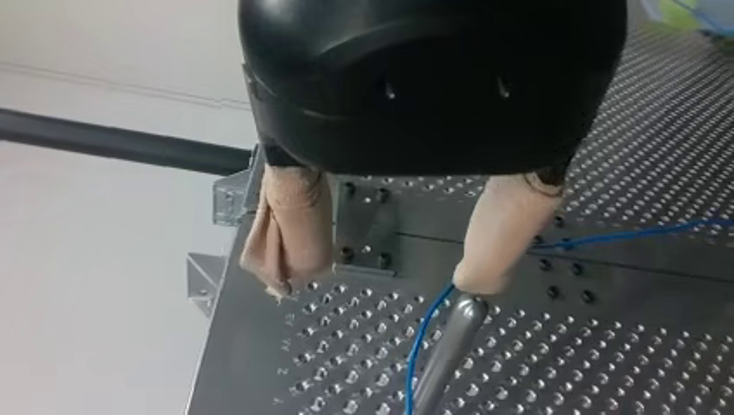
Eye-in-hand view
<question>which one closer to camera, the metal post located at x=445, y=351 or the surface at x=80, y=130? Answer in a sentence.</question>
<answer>Between the metal post located at x=445, y=351 and the surface at x=80, y=130, the lens is nearest to the metal post located at x=445, y=351.</answer>
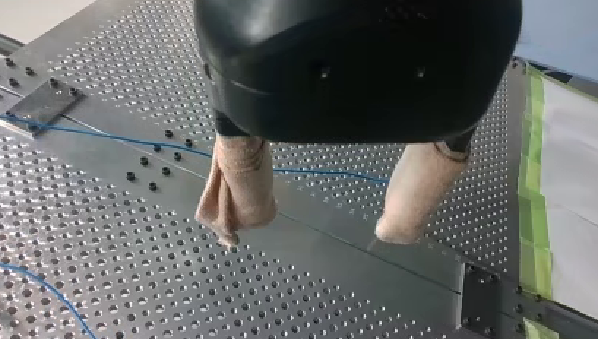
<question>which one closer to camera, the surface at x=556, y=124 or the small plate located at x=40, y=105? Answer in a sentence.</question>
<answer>Between the surface at x=556, y=124 and the small plate located at x=40, y=105, the lens is nearest to the small plate located at x=40, y=105.</answer>
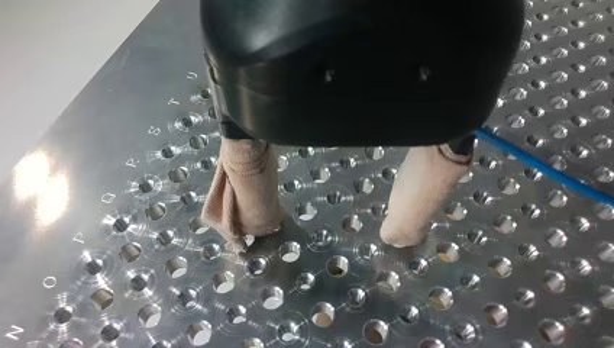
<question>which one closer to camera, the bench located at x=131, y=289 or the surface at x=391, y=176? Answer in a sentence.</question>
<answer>Between the bench located at x=131, y=289 and the surface at x=391, y=176, the lens is nearest to the bench located at x=131, y=289.</answer>
